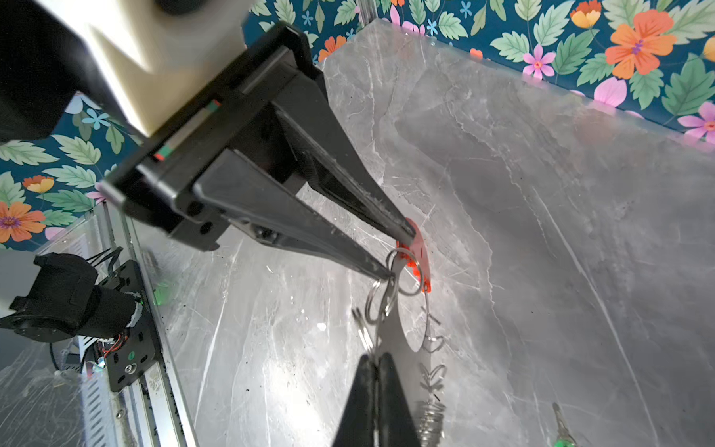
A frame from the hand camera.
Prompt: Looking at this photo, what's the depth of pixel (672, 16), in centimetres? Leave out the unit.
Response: 29.1

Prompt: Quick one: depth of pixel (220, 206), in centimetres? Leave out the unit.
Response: 9.9

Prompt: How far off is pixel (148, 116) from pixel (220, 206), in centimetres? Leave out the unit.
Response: 4.0

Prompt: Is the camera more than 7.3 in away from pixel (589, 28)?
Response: Yep.

